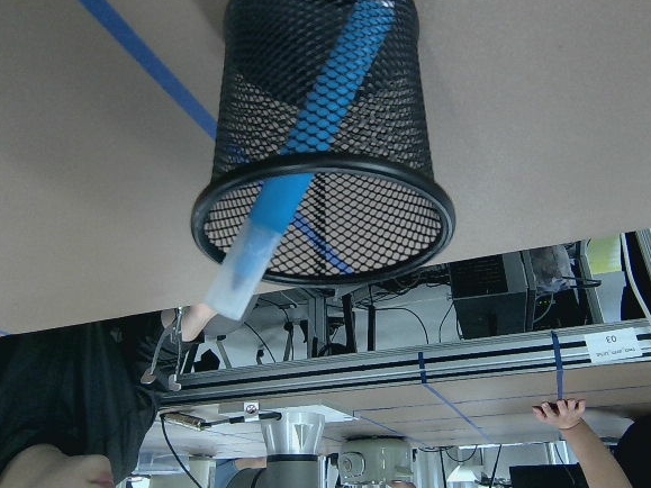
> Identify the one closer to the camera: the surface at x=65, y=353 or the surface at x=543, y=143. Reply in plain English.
The surface at x=65, y=353 and the surface at x=543, y=143 differ in depth, and the closer of them is the surface at x=543, y=143.
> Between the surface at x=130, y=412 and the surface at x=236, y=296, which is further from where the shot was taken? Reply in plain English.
Measured from the camera, the farther of the surface at x=236, y=296 and the surface at x=130, y=412 is the surface at x=130, y=412.
